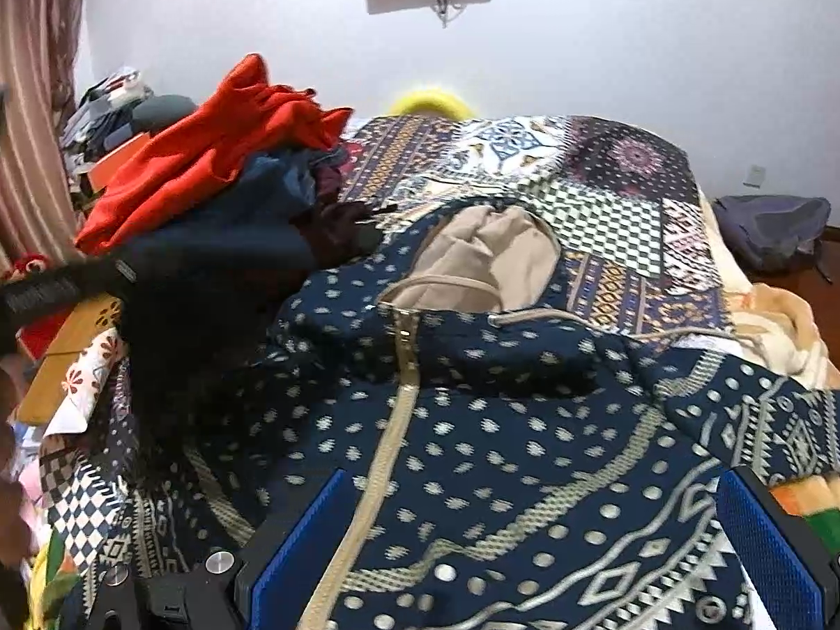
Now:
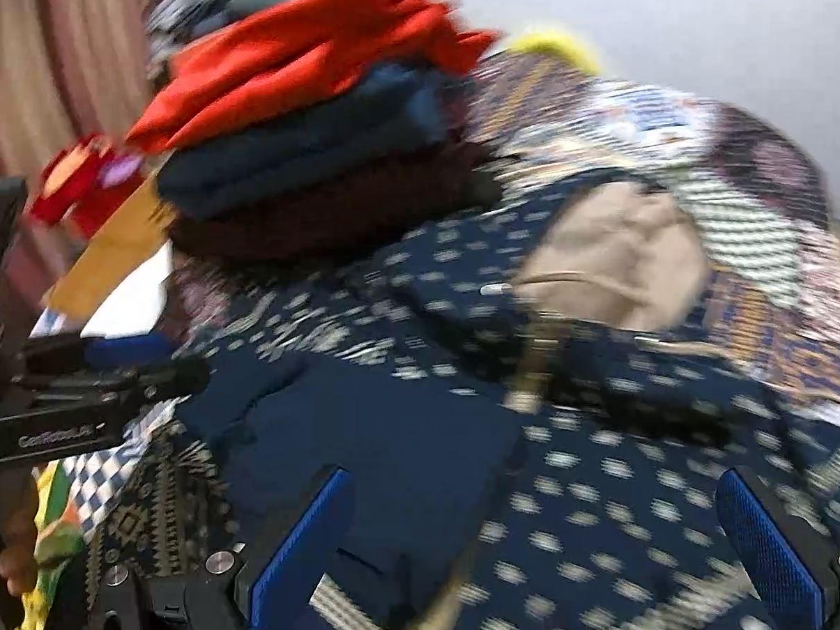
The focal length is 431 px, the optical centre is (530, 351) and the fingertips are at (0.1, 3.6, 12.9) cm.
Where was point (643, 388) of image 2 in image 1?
[493, 353]
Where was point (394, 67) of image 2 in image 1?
[269, 154]
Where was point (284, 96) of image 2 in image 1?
[191, 193]
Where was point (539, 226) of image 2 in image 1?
[409, 256]
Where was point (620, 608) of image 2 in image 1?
[495, 521]
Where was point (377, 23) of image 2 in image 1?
[252, 121]
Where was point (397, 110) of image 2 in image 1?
[277, 188]
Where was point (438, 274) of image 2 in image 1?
[329, 307]
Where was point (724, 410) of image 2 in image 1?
[571, 358]
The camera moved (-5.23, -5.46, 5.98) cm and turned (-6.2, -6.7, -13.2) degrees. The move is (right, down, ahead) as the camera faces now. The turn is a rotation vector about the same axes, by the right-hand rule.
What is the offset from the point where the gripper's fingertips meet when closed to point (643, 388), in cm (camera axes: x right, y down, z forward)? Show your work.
Same point in image 1: (493, 353)
Lens distortion: small
With the camera's turn undone = (493, 353) rotated by (6.2, 6.7, 13.2) degrees = (549, 304)
Disparity in x = 549 - 643 = -94 px
Pixels from centre = 549 - 530 = 19 px
Depth = (focal length × move right - pixels from centre × move ahead) / disparity = (431 × (-5.23) - 19 × 5.98) / (-94) = (-2254.13 - 113.62) / (-94) = -2367.75 / (-94) = 25.2 cm
Right of the camera = (x - centre x) × depth / focal length = (643 - 530) × 25.2 / 431 = 6.6 cm
Down from the camera = (y - centre y) × depth / focal length = (388 - 351) × 25.2 / 431 = 2.2 cm
From the fingertips = (right, down, depth) - fingertips = (6.6, 2.2, 25.2) - (0.1, 3.6, 12.9) = (6.5, -1.4, 12.3) cm
Between the fingers? no
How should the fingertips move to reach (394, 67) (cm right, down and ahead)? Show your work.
Same point in image 1: (269, 154)
Lens distortion: too large to triangulate
Estimated depth ≈ 22.0 cm
Right of the camera ≈ -8.7 cm
Down from the camera ≈ -18.0 cm
From the fingertips = (right, down, depth) - fingertips = (-8.7, -18.0, 22.0) - (0.1, 3.6, 12.9) = (-8.8, -21.6, 9.1) cm
Between the fingers? no
